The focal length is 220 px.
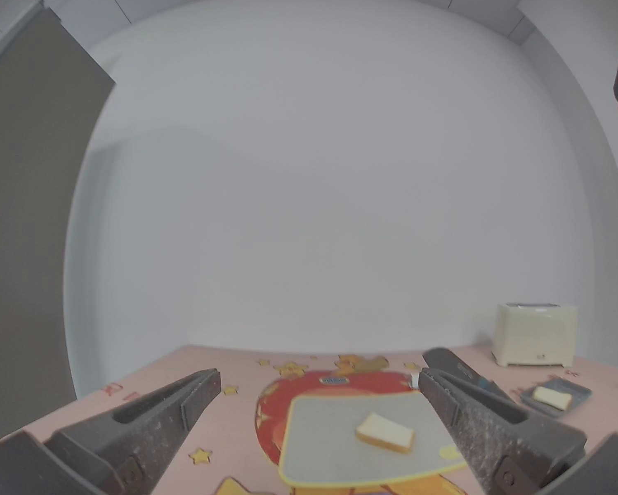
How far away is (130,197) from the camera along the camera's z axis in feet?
1.741

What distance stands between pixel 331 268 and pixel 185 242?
1.360 feet

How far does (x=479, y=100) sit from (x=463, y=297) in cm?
63.6

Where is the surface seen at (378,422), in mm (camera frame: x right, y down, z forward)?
(91, 228, 222)

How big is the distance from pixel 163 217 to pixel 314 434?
627 millimetres

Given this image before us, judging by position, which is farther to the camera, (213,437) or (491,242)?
(491,242)

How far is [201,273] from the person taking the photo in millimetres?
564

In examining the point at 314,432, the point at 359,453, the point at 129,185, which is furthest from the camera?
the point at 129,185

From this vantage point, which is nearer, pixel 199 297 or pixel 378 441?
pixel 378 441

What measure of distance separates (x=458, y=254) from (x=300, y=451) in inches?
25.04

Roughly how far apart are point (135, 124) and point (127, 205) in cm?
24.3

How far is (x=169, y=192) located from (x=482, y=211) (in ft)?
3.045

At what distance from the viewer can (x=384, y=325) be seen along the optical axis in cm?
55.2

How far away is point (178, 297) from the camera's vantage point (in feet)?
1.764

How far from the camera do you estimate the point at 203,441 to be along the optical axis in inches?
6.84

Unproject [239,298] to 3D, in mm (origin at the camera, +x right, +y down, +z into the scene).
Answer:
(-187, 135, 558)

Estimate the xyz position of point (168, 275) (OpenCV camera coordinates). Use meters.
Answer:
(-0.403, 0.075, 0.555)

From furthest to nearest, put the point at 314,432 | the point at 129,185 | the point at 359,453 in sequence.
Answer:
the point at 129,185
the point at 314,432
the point at 359,453

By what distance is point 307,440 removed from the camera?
7.82 inches

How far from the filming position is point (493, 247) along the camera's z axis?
56.7 centimetres

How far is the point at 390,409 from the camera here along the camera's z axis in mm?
250

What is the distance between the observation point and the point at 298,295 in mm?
573

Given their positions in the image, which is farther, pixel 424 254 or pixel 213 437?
pixel 424 254
